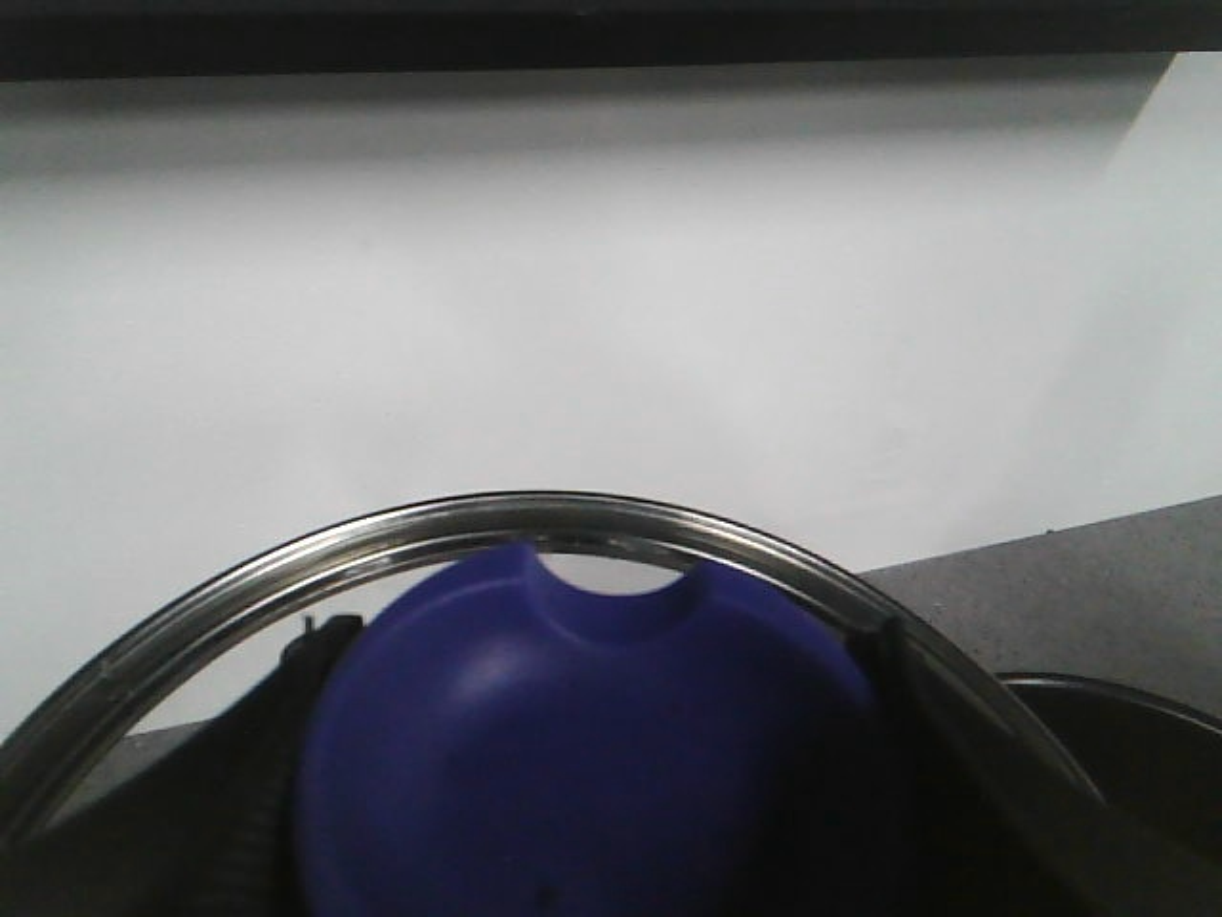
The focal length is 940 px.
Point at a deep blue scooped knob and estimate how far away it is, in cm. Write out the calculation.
Location: (537, 746)
Endpoints: (310, 730), (883, 730)
Size in pixels = 883 − 310 = 573 px
Actual size ≈ 5.6 cm
Depth = focal length × actual size ÷ size in pixels = 940 × 5.6 ÷ 573 = 9.2 cm
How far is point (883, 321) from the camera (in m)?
0.459
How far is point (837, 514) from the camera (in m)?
0.524
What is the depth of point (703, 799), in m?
0.095
